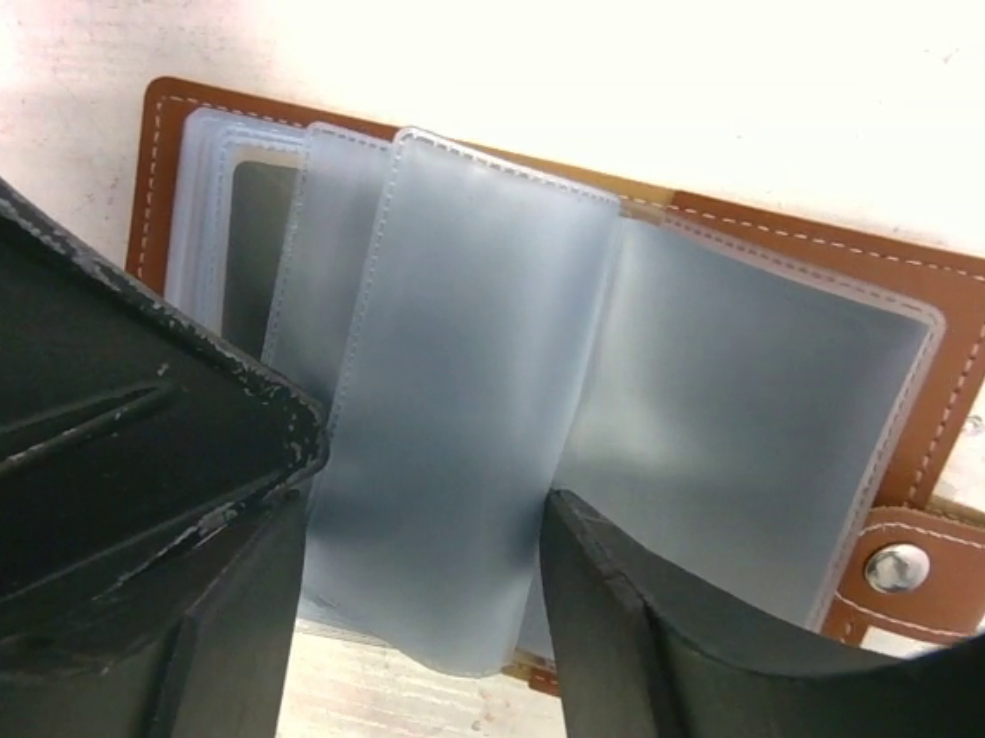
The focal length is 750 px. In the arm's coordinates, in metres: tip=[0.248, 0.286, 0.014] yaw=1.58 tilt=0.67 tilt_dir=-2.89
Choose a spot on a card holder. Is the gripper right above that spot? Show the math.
Card holder: at (959, 286)
Where the gripper would land: (419, 505)
Error right in the picture ≈ 0.096 m
Error up in the picture ≈ 0.044 m
Picture right, in the arm's axes = (cos(yaw), sin(yaw)) = (cos(1.58), sin(1.58)) = (-0.009, 1.000)
Picture up, in the arm's axes = (-sin(yaw), cos(yaw)) = (-1.000, -0.009)
Move = error right × picture right + error up × picture up = 0.096 × (-0.009, 1.000) + 0.044 × (-1.000, -0.009) = (-0.045, 0.096) m
Goal = tip + move = (0.248, 0.286) + (-0.045, 0.096) = (0.203, 0.382) m
Distance to move = √((-0.045)² + 0.096²) = 0.106 m
Lined up (within 0.02 m)? 0.106 ≥ 0.02, so no
